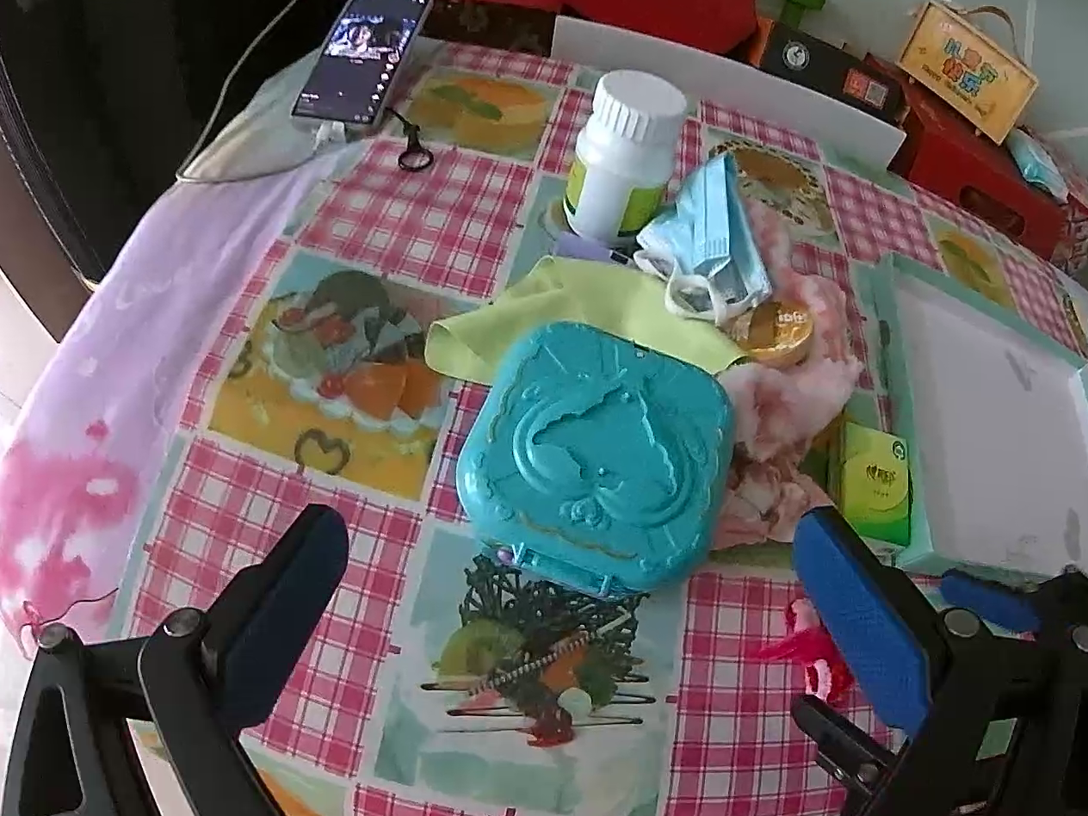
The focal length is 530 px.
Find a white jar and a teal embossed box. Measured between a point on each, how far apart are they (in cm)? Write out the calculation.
White jar: at (624, 146), depth ≈ 26.0 cm
Teal embossed box: at (591, 468), depth ≈ 15.1 cm
Gap across the image ≈ 14.5 cm
Depth gap = 26.0 - 15.1 = 10.9 cm
Total distance = sqrt(gap across the image^2 + depth gap^2) = sqrt(14.5^2 + 10.9^2) = 18.1 cm
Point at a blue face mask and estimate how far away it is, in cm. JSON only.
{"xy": [701, 247], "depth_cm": 24.9}
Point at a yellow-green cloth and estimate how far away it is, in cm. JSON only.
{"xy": [620, 301], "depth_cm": 26.3}
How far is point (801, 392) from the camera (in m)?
0.23
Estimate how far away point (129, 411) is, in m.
0.20
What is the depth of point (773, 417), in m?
0.21
